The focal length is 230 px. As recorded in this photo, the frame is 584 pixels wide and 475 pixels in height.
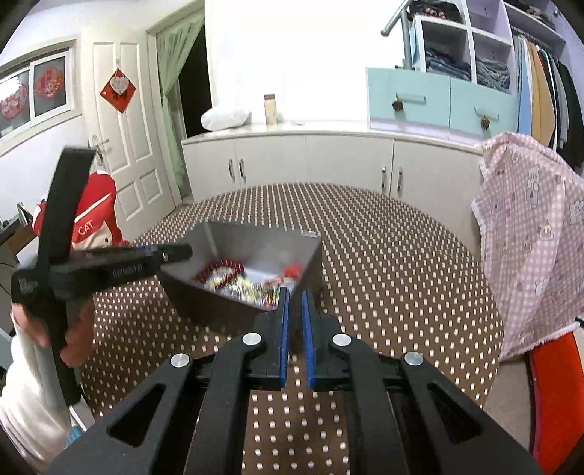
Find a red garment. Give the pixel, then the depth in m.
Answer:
(96,218), 0.713 m

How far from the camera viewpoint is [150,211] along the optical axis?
187.1 centimetres

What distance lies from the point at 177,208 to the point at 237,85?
1.440 metres

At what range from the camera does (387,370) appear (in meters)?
0.065

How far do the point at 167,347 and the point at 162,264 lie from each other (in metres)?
0.085

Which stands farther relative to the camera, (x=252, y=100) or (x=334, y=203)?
(x=252, y=100)

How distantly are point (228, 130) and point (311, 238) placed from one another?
1.267 meters

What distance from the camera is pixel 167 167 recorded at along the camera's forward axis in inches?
80.55

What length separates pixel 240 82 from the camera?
1310 mm

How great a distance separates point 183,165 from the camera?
2147 millimetres

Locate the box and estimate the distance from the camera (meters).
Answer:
(227,304), 0.161 meters

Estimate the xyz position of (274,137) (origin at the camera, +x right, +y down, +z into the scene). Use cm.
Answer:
(-8.0, -45.2, 97.9)

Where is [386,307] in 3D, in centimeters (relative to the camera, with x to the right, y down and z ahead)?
(9.4, 7.0, 21.1)

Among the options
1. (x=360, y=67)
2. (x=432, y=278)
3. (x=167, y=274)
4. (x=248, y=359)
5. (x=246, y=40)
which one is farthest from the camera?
(x=246, y=40)

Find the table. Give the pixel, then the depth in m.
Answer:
(389, 263), 0.269 m

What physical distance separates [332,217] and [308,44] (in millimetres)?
1282

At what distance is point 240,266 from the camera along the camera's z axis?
26.9 centimetres

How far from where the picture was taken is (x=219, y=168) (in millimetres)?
1171

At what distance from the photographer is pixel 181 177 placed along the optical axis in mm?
2218

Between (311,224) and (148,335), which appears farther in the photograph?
(311,224)
